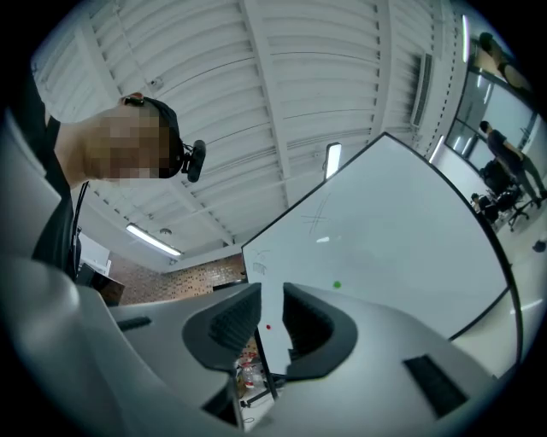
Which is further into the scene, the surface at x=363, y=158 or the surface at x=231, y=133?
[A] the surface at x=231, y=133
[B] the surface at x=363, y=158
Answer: A
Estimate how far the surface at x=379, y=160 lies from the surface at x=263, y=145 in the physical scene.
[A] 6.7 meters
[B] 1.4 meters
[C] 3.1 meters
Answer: B
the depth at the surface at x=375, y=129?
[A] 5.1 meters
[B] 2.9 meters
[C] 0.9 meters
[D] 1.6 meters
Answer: D
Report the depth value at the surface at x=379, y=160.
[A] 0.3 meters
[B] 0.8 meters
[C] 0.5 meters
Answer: C
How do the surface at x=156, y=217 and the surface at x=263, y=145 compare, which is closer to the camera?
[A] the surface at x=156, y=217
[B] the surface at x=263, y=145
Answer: B
